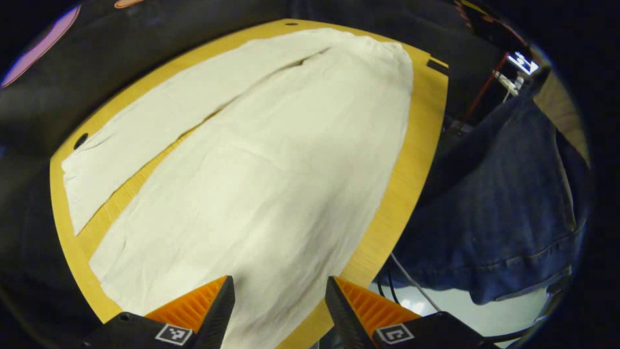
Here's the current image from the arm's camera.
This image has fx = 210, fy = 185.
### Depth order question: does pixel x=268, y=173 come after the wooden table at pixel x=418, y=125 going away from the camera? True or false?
False.

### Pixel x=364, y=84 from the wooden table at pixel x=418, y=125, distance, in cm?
11.0 centimeters.

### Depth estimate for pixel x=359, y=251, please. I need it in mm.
168 millimeters.

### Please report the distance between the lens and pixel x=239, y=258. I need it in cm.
15.9 centimeters.

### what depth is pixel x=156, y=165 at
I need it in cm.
20.9 centimeters.

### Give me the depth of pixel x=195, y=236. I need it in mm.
167 millimeters.

